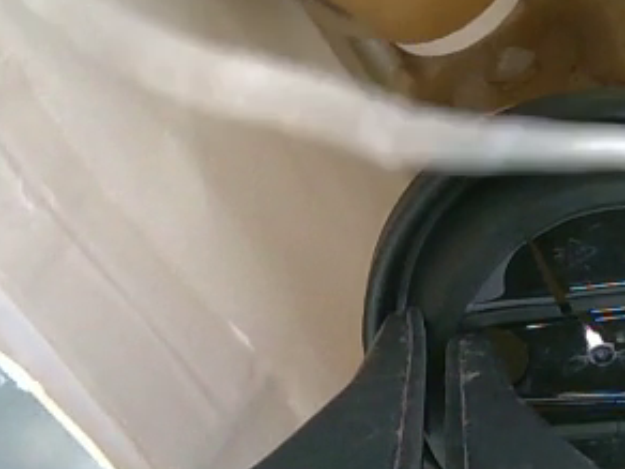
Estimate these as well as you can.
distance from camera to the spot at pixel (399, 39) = 28.2 cm
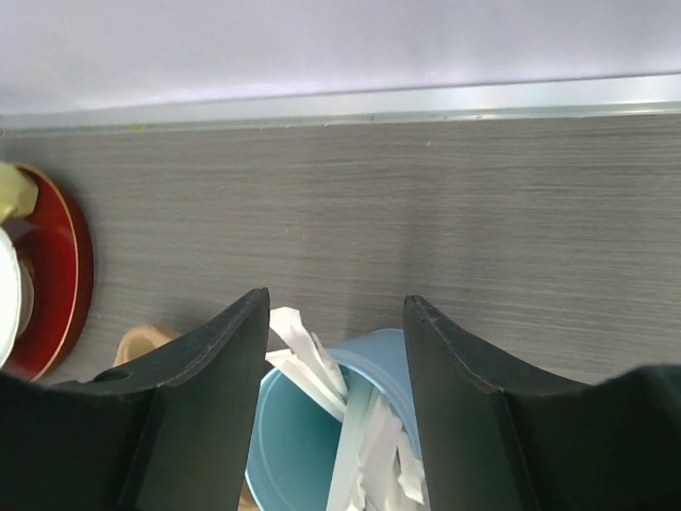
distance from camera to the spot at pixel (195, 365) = 8.2 cm
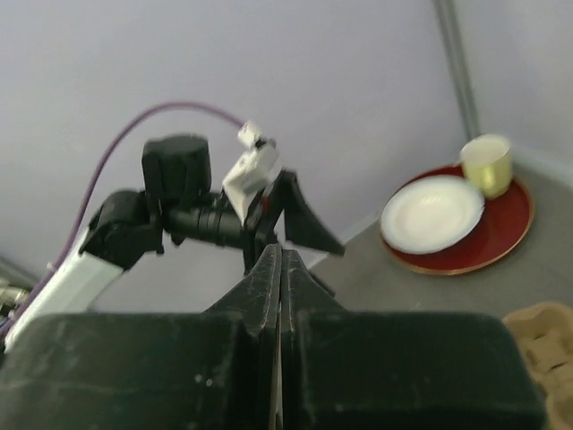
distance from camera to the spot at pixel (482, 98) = 80.0 cm
